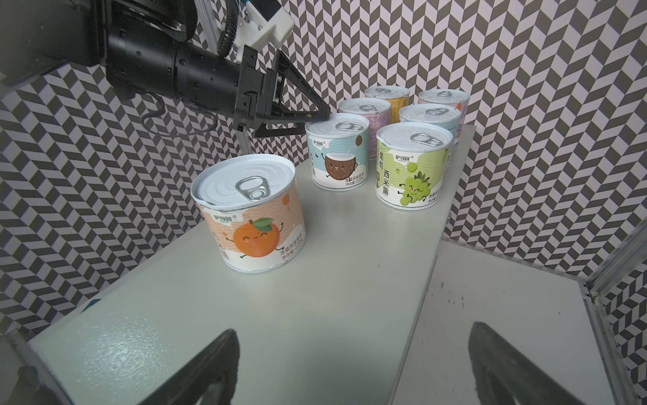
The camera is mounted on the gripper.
Between the green grape can and the silver pull-tab lid near [257, 193], which is at greater depth? Answer in a sentence.
The green grape can is deeper.
The green grape can — how wide is it in reality (inches)? Tell me briefly.
Looks like 2.6 in.
